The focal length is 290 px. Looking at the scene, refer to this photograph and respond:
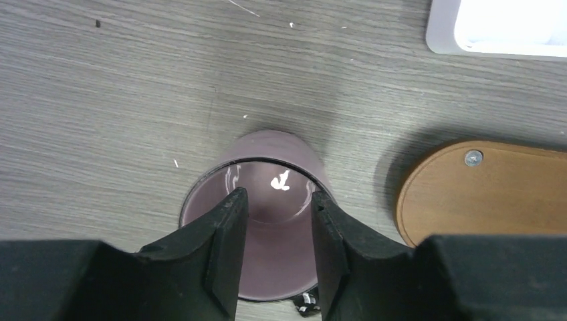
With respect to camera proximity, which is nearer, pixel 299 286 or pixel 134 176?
pixel 299 286

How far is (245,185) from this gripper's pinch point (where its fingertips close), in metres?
0.08

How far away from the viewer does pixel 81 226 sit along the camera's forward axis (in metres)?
0.26

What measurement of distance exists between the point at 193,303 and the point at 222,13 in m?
0.19

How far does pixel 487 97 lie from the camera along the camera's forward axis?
21.1cm

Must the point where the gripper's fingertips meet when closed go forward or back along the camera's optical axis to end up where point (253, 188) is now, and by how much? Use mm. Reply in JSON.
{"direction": "forward", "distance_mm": 79}

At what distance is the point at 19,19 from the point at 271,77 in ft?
0.60

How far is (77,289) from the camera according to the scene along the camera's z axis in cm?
3.2

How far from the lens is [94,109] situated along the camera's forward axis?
22.3cm

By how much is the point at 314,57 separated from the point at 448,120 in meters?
0.11

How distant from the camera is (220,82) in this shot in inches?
8.41

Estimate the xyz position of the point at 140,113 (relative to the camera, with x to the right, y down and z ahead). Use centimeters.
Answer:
(-11.1, -3.8, 22.3)

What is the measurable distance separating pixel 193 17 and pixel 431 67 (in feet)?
0.57

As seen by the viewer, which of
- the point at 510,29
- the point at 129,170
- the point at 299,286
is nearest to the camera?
the point at 299,286

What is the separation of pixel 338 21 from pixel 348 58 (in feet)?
0.09

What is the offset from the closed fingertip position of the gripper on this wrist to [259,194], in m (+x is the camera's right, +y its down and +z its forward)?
(-0.016, 0.007, 0.080)

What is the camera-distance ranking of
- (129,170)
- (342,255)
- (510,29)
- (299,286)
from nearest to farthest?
(342,255) → (299,286) → (510,29) → (129,170)

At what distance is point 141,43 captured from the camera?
8.15 inches

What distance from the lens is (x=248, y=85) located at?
8.41 inches

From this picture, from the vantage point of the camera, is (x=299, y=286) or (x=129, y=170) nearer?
(x=299, y=286)

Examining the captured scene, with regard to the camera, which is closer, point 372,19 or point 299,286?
point 299,286

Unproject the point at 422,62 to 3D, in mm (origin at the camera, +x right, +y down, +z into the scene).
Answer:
(99, -71, 205)

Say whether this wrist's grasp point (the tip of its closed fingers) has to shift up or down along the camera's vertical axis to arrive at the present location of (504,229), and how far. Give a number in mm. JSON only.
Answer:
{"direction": "down", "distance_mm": 32}

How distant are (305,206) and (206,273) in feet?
0.54

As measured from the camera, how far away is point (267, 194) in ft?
0.75

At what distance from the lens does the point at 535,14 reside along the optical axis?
19.1 centimetres

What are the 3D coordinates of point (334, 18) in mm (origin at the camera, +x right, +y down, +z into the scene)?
(35, -99, 198)
